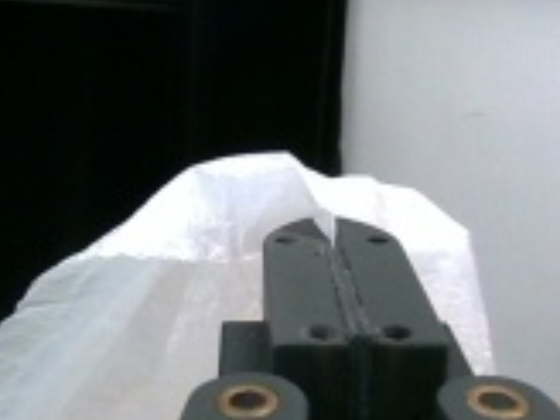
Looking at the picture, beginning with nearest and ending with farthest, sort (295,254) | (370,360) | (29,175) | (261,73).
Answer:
1. (370,360)
2. (295,254)
3. (29,175)
4. (261,73)

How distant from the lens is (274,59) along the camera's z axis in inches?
67.22

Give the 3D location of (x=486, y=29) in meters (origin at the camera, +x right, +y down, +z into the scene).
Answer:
(0.496, -0.434, 1.816)

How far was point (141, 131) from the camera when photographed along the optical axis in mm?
1696

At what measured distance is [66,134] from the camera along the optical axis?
153.8 cm

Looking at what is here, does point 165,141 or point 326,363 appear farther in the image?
point 165,141

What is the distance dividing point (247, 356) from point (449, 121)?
73.88 inches

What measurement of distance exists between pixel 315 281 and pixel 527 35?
182.1cm

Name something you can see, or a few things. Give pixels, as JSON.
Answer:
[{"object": "bag", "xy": [223, 274]}]

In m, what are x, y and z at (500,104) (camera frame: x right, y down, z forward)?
(0.533, -0.255, 1.826)

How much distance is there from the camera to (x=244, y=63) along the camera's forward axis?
1.710 meters

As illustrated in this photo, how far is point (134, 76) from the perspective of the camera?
1.658 m

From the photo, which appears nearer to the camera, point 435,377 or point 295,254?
point 435,377

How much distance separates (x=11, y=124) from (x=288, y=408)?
1471 mm

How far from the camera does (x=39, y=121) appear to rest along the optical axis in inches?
58.18

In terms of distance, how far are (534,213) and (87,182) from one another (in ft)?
3.485

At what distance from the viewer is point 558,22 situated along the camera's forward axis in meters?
1.732

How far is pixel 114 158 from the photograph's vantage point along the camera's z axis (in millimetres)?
1647
